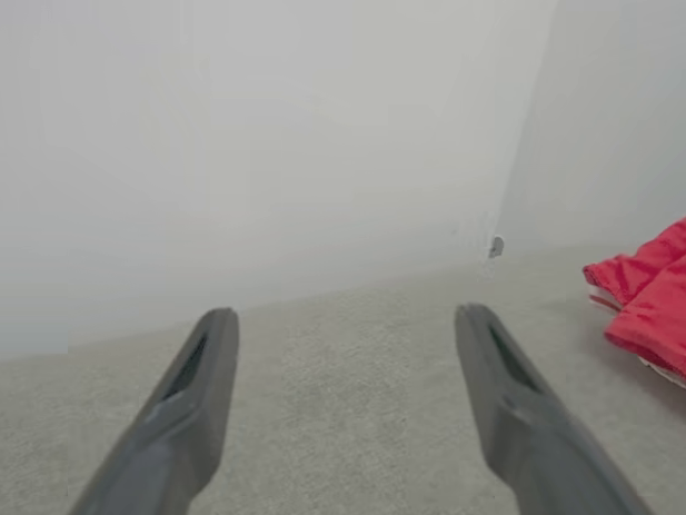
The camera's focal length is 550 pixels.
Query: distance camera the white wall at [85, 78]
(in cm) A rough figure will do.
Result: About 40 centimeters.
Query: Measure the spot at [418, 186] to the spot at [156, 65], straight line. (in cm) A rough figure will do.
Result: About 33 centimeters.
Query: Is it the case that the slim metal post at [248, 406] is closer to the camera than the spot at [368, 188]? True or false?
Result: This photo doesn't show any slim metal post.
